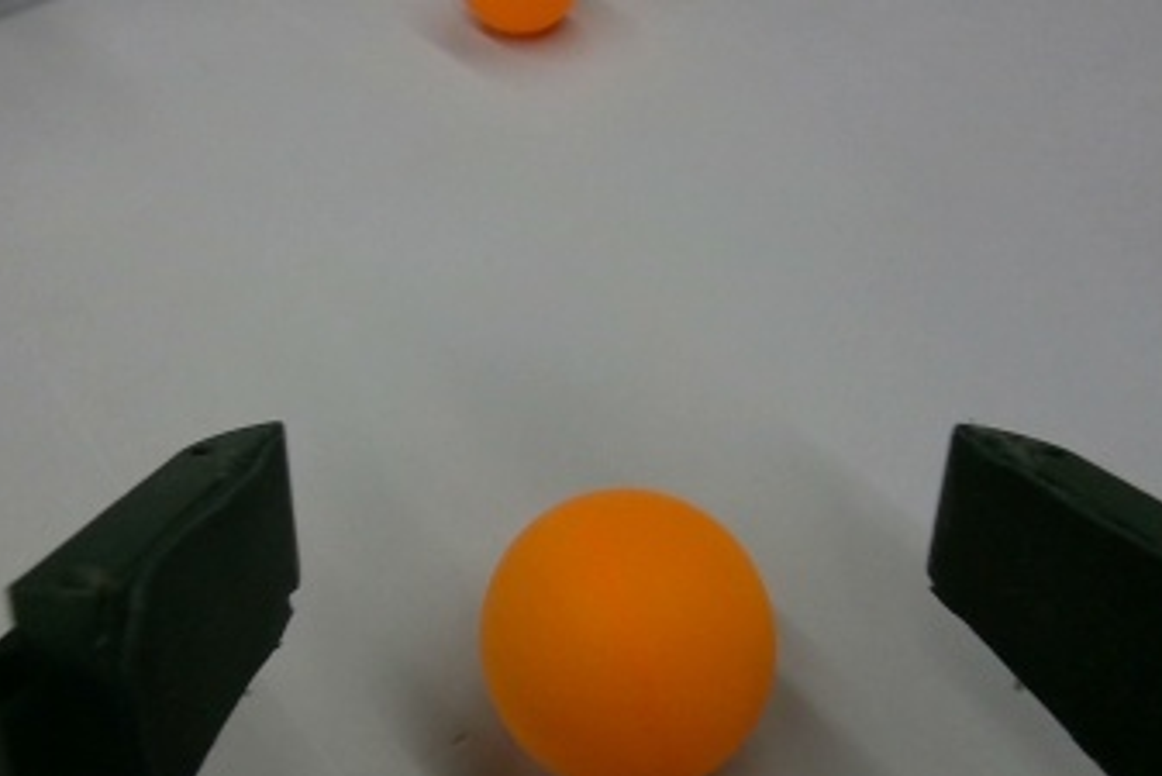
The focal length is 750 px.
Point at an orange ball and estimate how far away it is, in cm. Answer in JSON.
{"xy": [625, 612], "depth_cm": 8.8}
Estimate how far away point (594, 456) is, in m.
0.144
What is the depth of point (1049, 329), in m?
0.166
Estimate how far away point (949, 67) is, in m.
0.224
